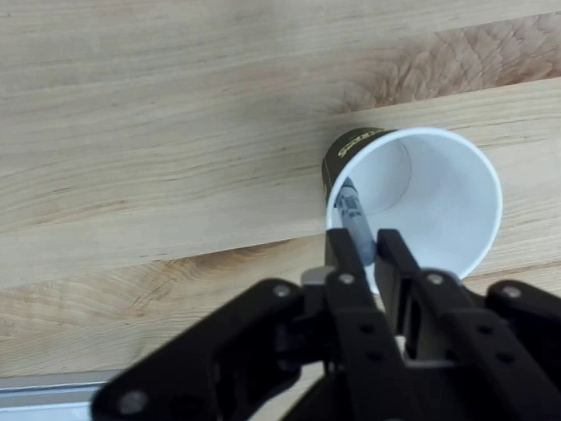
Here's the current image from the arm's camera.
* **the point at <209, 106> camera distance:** 12 inches
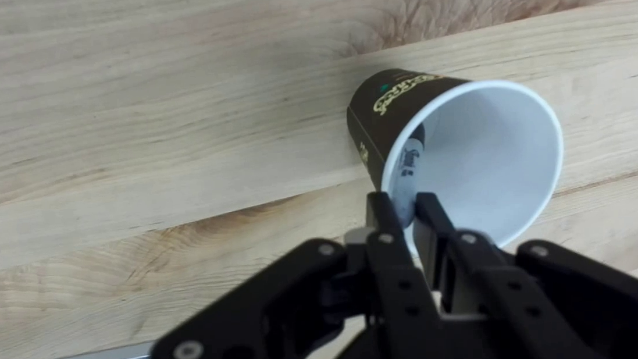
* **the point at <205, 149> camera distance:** 11 inches
